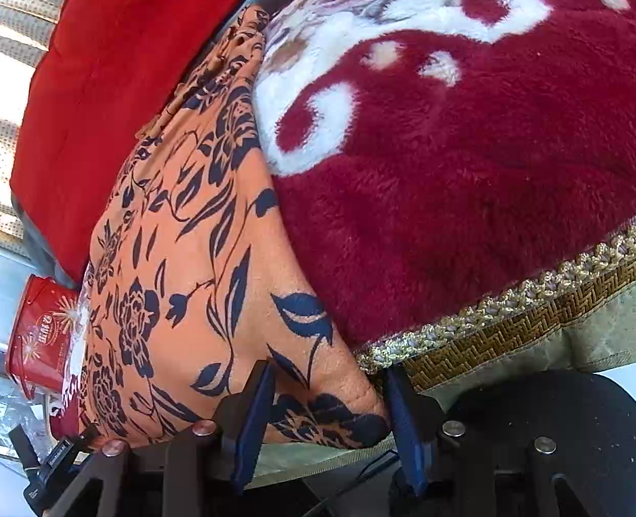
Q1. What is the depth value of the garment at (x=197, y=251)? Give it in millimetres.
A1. That's 152 millimetres.

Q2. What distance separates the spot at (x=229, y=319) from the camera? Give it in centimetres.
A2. Somewhere near 12.6 centimetres.

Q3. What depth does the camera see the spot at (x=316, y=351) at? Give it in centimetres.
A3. Around 10.1 centimetres.

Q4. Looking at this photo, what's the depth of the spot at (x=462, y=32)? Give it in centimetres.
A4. Around 9.1 centimetres.

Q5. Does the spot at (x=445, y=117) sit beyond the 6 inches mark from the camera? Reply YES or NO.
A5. NO.

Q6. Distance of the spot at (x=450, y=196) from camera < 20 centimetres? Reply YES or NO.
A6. YES.

